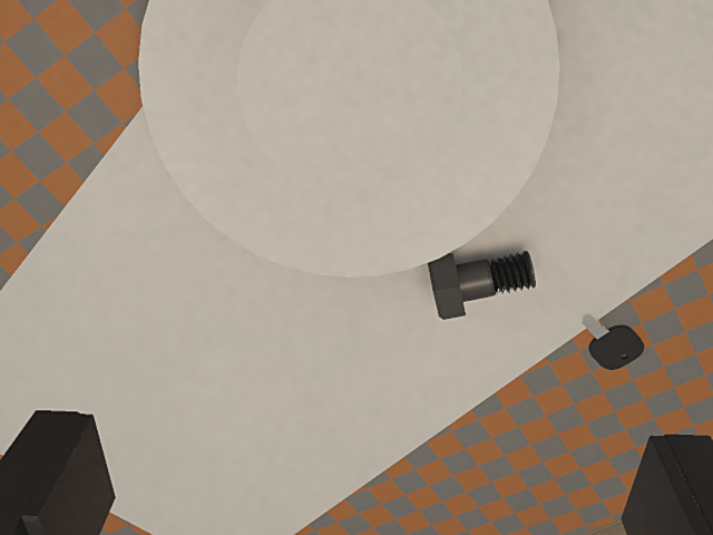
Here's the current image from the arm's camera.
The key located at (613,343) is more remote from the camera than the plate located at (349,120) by 6.6 cm.
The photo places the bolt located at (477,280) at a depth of 31.7 cm.
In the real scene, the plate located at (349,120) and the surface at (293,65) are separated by 3.5 cm, point to point.
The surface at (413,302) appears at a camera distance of 35.4 cm.
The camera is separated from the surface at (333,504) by 44.3 cm.
